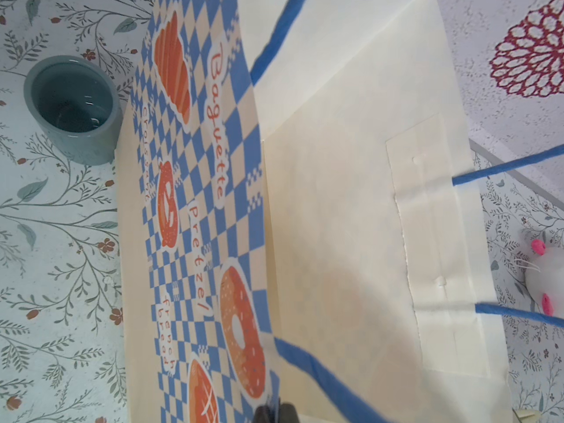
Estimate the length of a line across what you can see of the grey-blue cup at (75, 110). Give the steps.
Actual span ≈ 7.7 cm
Edges: (45, 133), (113, 83)
Span in the image = √((113 − 45)² + (133 − 83)²) = 84 px
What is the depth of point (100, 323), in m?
0.33
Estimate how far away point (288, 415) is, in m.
0.08
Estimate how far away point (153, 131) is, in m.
0.18
